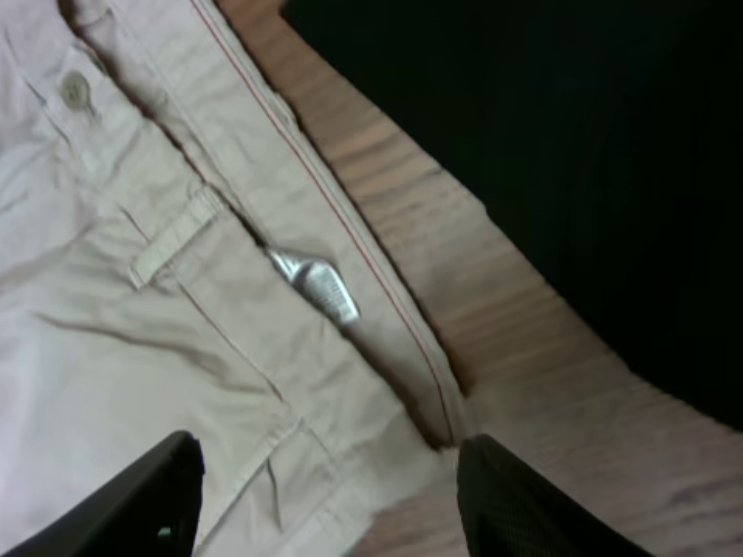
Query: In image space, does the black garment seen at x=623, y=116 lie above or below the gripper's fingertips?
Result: Above
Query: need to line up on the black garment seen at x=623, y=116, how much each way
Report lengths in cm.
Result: Right: 9 cm, up: 5 cm
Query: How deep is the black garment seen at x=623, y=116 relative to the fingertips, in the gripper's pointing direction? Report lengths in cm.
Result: Approximately 8 cm
